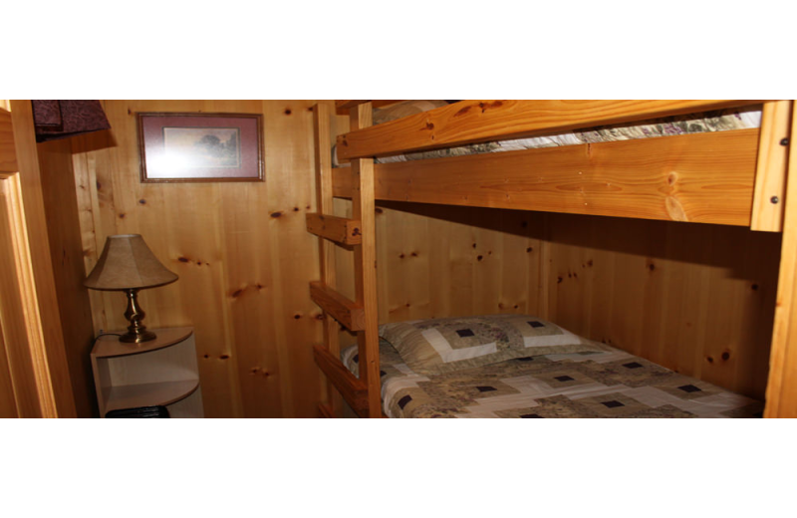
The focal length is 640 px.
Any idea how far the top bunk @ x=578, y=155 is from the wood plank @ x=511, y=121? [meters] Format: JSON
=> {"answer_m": 0.24}
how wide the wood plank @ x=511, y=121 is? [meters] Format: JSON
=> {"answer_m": 0.12}
